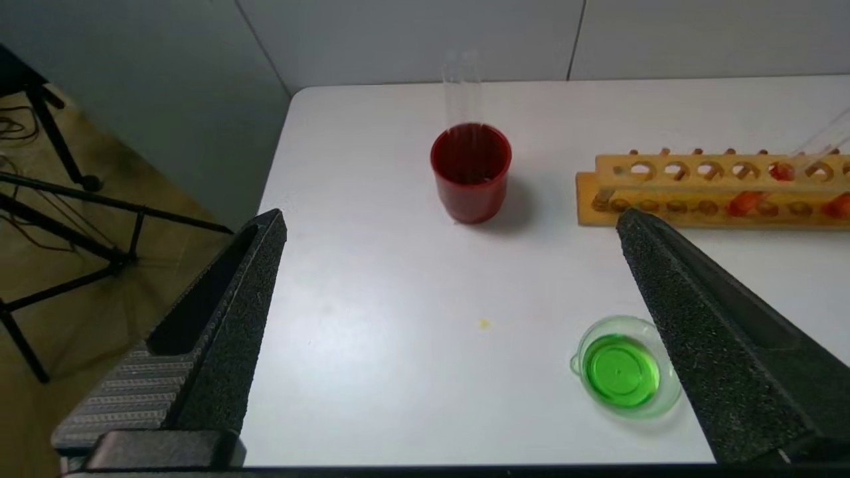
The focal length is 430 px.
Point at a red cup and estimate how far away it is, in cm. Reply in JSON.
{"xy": [470, 150], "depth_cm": 48.6}
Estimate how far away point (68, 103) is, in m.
2.007
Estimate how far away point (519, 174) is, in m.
0.528
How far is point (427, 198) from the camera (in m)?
0.530
